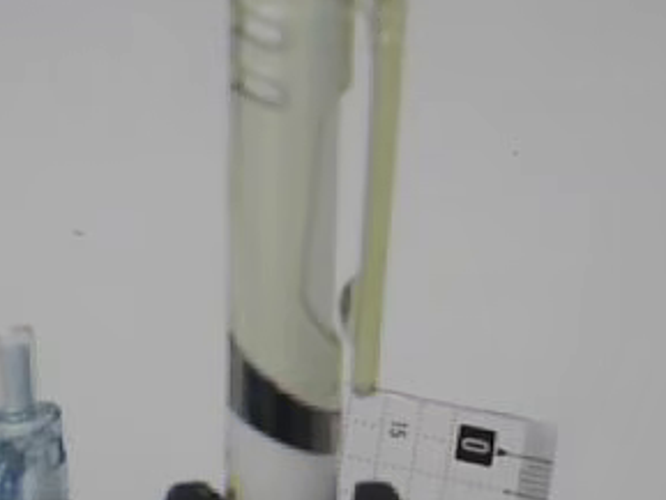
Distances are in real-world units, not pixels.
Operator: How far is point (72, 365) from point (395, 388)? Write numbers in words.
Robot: One hundred twelve millimetres.
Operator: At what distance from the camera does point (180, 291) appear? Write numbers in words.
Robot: Four hundred twenty-four millimetres.
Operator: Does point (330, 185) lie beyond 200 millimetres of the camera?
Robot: No.
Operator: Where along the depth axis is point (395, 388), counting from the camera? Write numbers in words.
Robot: Three hundred seventy-one millimetres.
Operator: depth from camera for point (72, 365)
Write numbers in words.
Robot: Three hundred eighty-seven millimetres.
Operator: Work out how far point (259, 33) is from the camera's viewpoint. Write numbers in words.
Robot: One hundred four millimetres.
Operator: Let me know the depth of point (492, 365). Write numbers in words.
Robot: Three hundred eighty millimetres.
